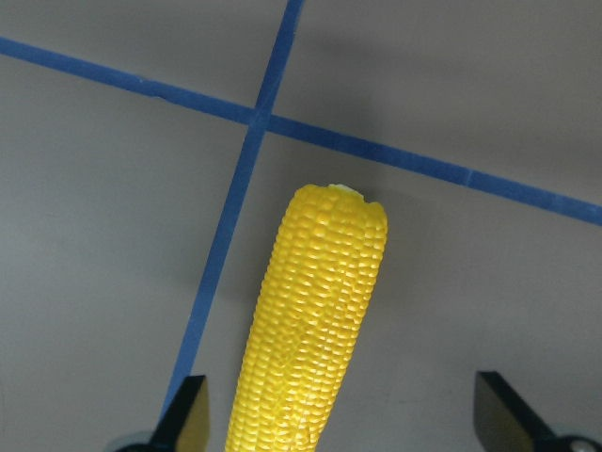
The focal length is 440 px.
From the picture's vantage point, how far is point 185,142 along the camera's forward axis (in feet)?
0.802

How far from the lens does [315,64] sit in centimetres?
23.8

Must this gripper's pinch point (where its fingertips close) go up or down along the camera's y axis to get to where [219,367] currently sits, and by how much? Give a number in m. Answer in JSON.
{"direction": "down", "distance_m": 0.020}

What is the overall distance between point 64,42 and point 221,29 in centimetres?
9.5

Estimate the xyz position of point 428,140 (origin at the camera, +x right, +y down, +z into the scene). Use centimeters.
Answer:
(6.5, -4.5, 23.1)

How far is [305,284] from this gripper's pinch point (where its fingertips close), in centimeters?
4.7

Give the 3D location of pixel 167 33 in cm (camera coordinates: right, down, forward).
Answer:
(-7.8, -10.9, 24.8)

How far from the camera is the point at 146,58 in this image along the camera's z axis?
0.248m

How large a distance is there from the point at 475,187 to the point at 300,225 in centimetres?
9.8

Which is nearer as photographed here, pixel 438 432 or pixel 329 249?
pixel 329 249

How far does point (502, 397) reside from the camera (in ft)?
0.411

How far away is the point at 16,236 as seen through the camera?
0.254 m

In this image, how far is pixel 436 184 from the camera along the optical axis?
23.0 centimetres

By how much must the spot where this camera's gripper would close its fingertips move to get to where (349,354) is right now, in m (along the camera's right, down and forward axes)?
(0.009, 0.002, 0.044)

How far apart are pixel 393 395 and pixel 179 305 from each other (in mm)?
126

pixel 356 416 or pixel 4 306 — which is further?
pixel 4 306

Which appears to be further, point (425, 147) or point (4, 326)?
point (4, 326)

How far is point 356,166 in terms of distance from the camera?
0.234 metres

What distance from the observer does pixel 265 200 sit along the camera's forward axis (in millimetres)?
239

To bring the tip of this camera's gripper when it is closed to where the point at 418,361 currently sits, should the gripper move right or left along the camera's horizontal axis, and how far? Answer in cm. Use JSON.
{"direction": "right", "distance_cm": 4.7}

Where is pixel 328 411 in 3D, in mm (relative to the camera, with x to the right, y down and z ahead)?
(11, 87, 204)

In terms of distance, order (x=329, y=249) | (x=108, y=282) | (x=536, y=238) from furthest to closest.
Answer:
(x=108, y=282) > (x=536, y=238) > (x=329, y=249)

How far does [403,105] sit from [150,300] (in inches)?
6.91

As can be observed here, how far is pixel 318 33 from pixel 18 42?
0.588 ft

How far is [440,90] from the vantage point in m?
0.231

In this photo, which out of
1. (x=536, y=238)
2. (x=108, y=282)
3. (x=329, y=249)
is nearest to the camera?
(x=329, y=249)

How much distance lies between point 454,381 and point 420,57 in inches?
6.76
